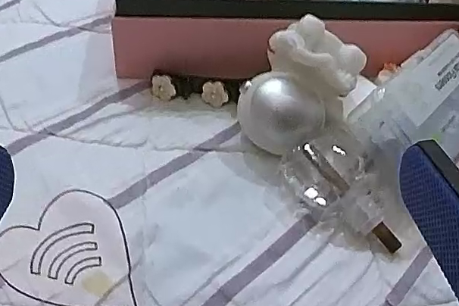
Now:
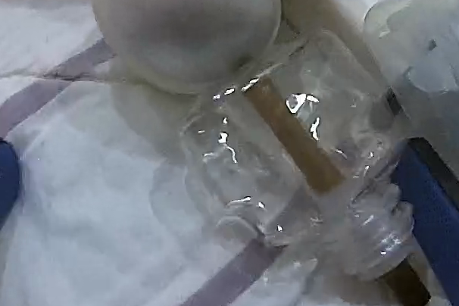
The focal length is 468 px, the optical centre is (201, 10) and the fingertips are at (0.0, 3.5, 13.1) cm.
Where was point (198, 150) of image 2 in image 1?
[287, 178]
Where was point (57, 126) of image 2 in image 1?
[203, 171]
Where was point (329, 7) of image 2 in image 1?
[337, 111]
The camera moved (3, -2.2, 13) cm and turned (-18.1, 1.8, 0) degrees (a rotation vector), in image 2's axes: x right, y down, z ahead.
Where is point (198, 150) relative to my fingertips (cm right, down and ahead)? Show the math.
In image 1: (287, 178)
Lens distortion: too large to triangulate
Depth: about 11.1 cm
Right of the camera: about -0.1 cm
Down from the camera: about 3.5 cm
From the fingertips = (right, down, depth) - fingertips = (-0.1, 3.5, 11.1) - (0.0, 3.5, 13.1) = (-0.1, 0.0, -2.0) cm
Is that point where the fingertips would close? yes
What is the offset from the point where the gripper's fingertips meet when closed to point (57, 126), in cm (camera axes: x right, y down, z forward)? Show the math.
In image 1: (203, 171)
Lens distortion: significant, but it mostly cancels in the depth
Without the rotation = (203, 171) rotated by (18.1, -1.8, 0) degrees = (188, 17)
Disparity in x = 188 - 57 = 131 px
Pixels from centre = 188 - 201 = -13 px
Depth = (focal length * move right - pixels from centre * move ahead) / disparity = (468 * 3 - (-13) * 13) / 131 = (1404 - (-169)) / 131 = 1573 / 131 = 12.0 cm
Right of the camera: about -3.9 cm
Down from the camera: about 3.2 cm
From the fingertips = (right, down, depth) - fingertips = (-3.9, 3.2, 12.0) - (0.0, 3.5, 13.1) = (-3.9, -0.3, -1.1) cm
Is that point where the fingertips would close? maybe
